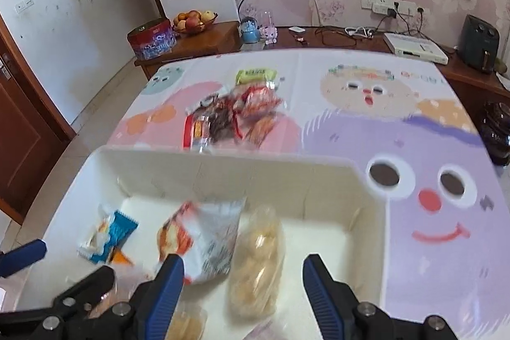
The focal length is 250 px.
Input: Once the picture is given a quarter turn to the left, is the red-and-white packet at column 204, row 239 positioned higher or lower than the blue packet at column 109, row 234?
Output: higher
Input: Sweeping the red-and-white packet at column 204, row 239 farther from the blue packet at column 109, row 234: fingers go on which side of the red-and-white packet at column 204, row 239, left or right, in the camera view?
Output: left
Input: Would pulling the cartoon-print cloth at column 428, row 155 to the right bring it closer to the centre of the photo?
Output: no
